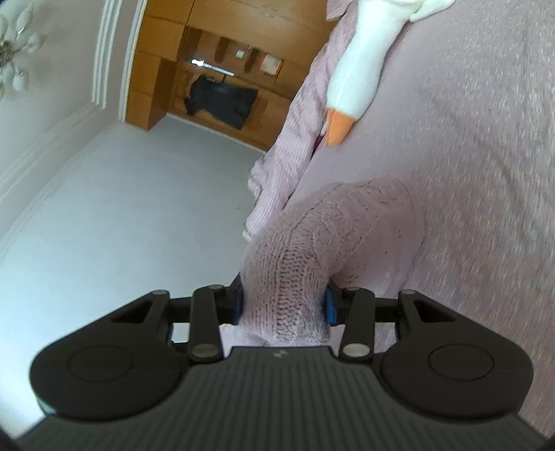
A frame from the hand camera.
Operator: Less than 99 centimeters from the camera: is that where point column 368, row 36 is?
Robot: Yes
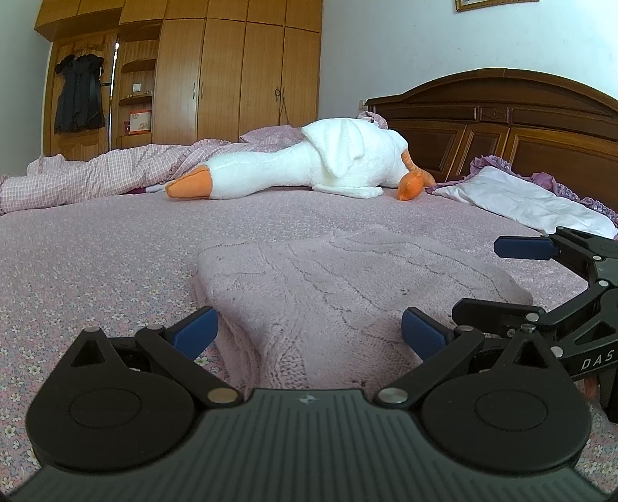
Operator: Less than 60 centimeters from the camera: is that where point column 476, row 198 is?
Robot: No
